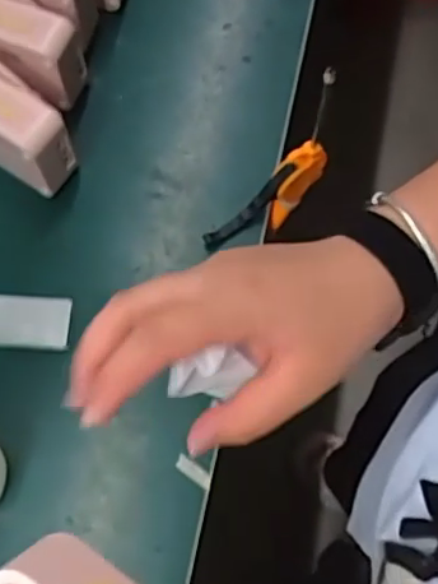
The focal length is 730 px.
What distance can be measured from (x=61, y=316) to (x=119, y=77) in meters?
0.25

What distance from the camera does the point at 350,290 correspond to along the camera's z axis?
0.33 m

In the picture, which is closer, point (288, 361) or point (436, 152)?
point (288, 361)

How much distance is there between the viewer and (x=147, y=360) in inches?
11.93

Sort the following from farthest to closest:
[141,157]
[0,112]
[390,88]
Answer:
[390,88]
[141,157]
[0,112]

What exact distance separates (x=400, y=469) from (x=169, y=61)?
0.49 meters

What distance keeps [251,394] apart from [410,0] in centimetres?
131.9

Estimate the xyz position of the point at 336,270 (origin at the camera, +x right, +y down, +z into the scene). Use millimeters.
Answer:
(53, -10, 331)

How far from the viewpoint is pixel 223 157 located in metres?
0.67

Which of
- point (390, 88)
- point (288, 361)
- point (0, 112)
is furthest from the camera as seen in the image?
point (390, 88)

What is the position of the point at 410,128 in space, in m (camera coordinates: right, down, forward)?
(0.458, -0.391, 1.704)

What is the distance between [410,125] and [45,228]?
1.24 meters

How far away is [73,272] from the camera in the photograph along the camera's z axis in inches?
26.60

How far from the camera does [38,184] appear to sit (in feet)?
2.15

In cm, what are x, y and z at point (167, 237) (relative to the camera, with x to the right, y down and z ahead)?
(-4.7, -5.0, 65.7)

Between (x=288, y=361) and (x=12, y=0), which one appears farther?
(x=12, y=0)

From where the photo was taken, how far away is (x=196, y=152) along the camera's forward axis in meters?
0.68

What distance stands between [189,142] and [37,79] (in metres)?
0.15

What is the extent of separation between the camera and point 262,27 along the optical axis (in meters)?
0.71

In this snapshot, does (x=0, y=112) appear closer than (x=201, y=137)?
Yes

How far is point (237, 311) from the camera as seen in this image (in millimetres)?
313

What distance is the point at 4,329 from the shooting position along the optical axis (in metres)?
0.62

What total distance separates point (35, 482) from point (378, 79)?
123.5 centimetres
